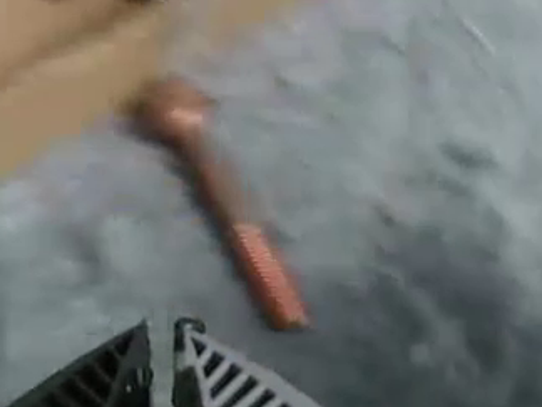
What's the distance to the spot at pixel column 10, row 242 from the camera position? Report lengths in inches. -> That's 8.0 in.
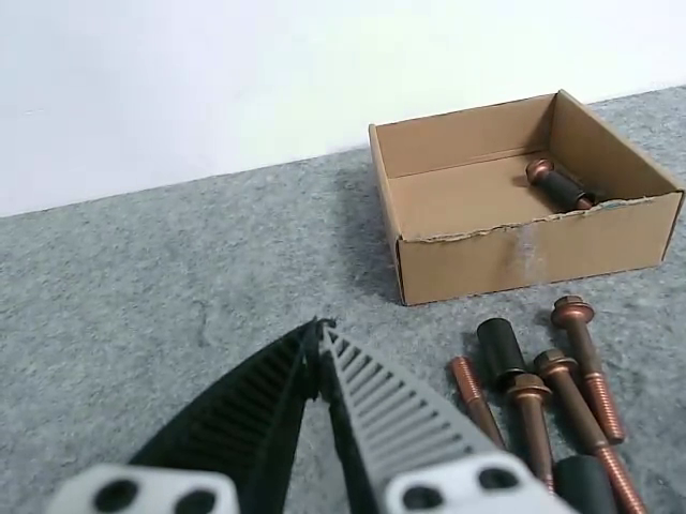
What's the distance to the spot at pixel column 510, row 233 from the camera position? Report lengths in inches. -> That's 10.0 in.
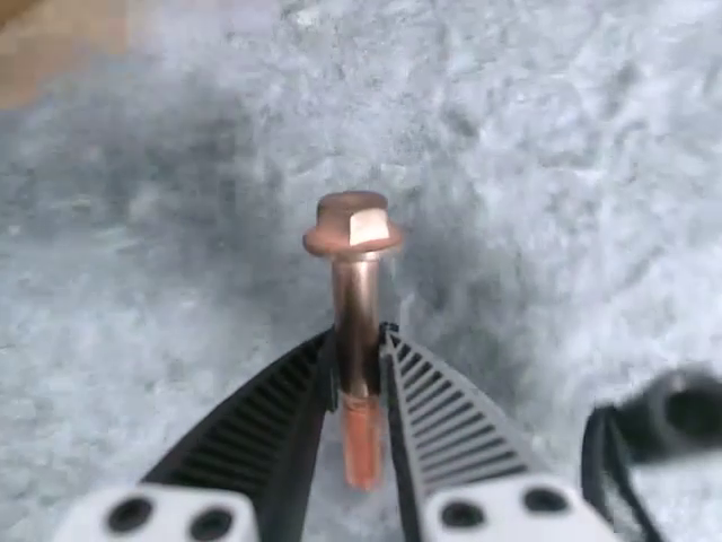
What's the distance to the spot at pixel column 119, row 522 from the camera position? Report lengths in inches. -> That's 2.8 in.
